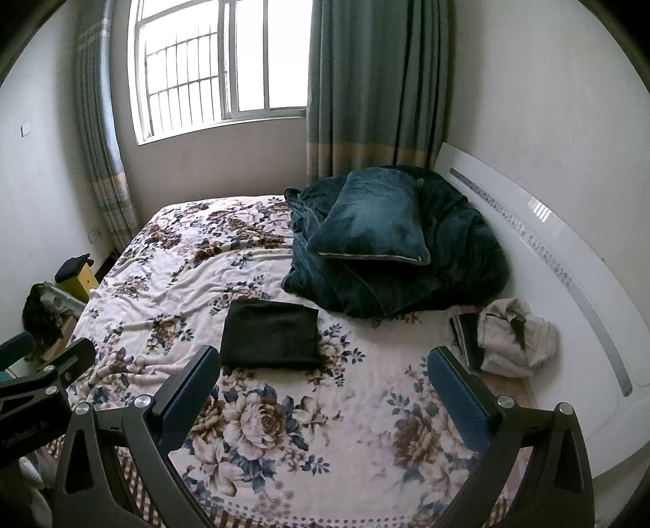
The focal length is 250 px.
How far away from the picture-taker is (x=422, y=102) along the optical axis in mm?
993

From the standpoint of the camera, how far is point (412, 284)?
77.0 centimetres

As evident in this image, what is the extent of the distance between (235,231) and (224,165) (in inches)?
23.48

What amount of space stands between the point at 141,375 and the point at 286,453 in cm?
50.6

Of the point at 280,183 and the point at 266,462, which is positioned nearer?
the point at 266,462

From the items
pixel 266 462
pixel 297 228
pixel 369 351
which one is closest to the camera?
pixel 266 462

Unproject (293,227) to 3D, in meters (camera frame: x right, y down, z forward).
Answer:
(-0.136, -0.220, 1.135)

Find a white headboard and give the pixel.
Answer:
(527, 228)

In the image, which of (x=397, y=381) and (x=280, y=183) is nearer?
(x=397, y=381)

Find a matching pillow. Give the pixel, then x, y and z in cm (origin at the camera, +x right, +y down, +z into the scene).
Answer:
[370, 218], at (15.8, -18.8, 80.6)

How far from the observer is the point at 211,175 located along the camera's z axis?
142.4 centimetres

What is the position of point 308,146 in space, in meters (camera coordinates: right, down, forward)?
(-0.080, -0.727, 1.285)

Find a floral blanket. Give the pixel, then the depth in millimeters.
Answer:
(170, 284), 867 millimeters

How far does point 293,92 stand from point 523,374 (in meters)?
1.751

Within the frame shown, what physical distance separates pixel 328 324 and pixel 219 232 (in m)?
0.688

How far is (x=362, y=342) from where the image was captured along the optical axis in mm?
765

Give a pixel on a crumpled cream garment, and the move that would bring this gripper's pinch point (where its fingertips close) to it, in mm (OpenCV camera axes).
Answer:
[513, 337], offset (591, 155, 463)

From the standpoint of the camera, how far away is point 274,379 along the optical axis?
68.3cm

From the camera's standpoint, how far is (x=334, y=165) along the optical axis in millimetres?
1339

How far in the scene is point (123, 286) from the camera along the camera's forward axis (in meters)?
0.814

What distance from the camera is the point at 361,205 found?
0.864 meters
